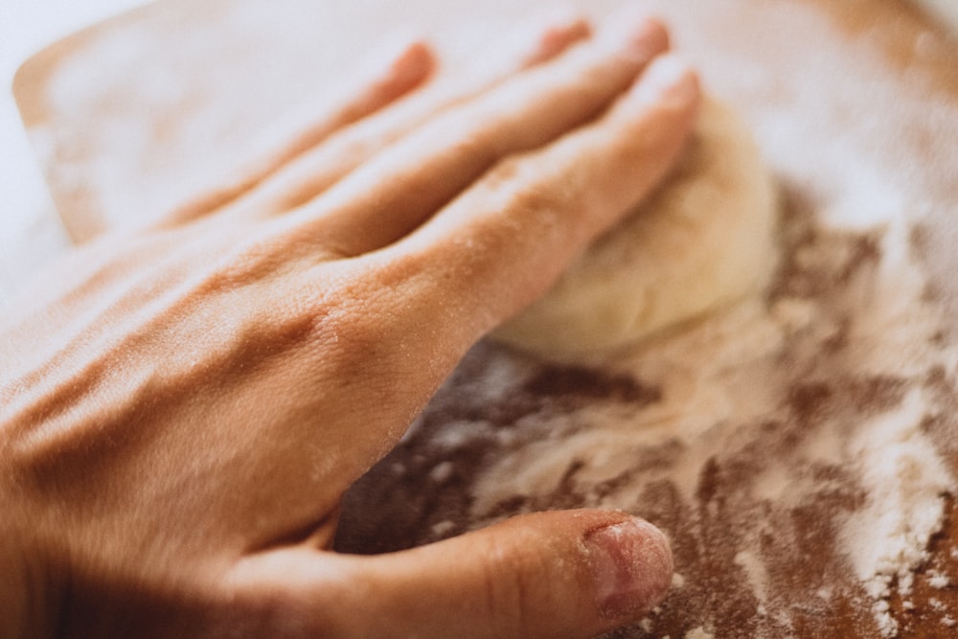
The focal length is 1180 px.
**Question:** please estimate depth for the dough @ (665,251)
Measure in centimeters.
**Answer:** 28.4 centimetres

